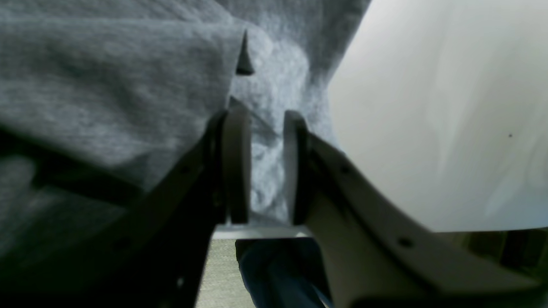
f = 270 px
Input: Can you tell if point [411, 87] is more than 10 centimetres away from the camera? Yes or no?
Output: Yes.
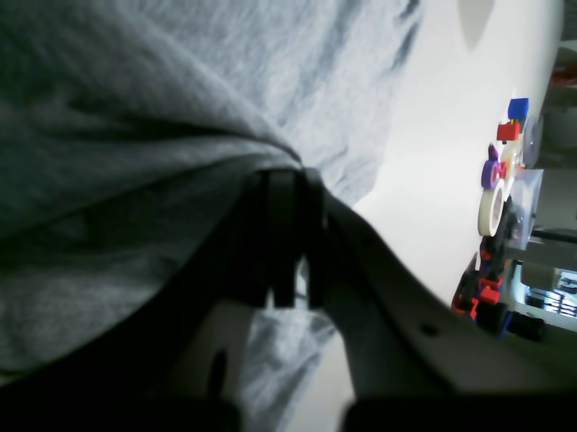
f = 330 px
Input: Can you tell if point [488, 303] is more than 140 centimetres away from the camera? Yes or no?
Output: No.
